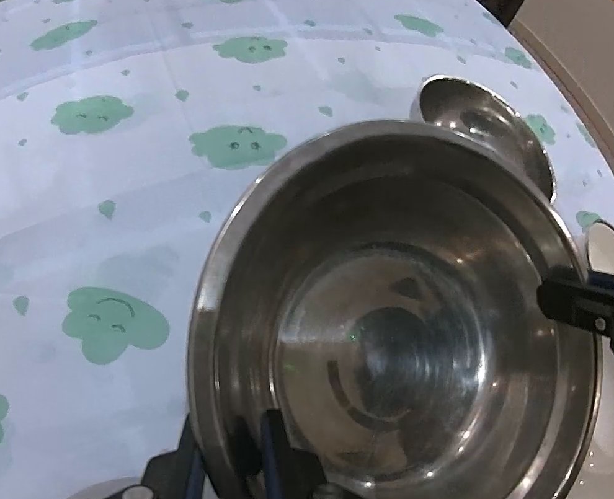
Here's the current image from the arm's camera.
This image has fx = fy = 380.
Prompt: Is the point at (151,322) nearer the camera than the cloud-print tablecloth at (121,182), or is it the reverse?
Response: the point at (151,322)

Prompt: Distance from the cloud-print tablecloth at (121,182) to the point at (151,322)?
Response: 4.1 inches

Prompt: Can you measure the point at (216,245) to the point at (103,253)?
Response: 5.8 inches

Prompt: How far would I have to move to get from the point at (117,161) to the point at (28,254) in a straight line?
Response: 3.6 inches

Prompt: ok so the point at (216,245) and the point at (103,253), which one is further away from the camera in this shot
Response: the point at (103,253)

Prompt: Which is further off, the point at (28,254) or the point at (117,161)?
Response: the point at (117,161)

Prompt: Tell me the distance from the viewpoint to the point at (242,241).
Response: 4.3 inches

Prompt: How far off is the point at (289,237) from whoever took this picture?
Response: 5.4 inches

